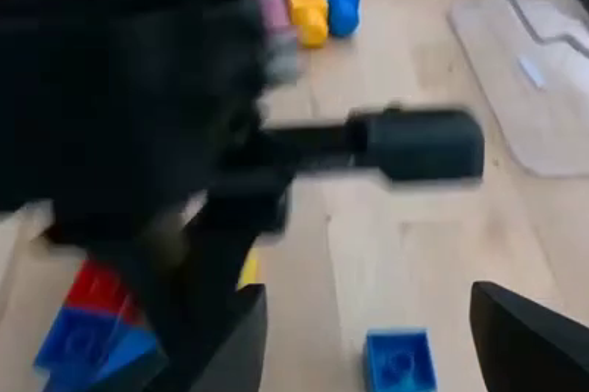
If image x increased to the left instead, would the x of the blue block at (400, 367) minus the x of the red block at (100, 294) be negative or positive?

Negative

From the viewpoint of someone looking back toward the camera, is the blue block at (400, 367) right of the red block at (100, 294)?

No

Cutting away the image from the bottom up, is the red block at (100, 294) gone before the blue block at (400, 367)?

No

